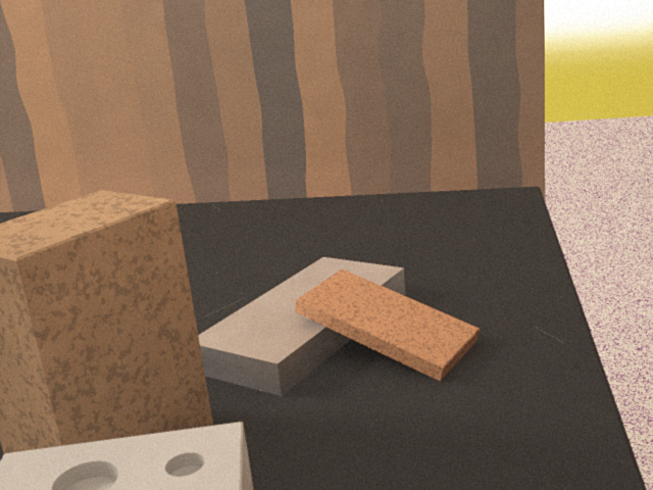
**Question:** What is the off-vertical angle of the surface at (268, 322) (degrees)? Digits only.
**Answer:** 90

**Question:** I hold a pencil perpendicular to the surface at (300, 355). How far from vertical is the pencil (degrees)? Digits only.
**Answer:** 90

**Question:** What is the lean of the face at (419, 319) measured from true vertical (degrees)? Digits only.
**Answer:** 75

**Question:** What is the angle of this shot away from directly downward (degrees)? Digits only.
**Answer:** 71

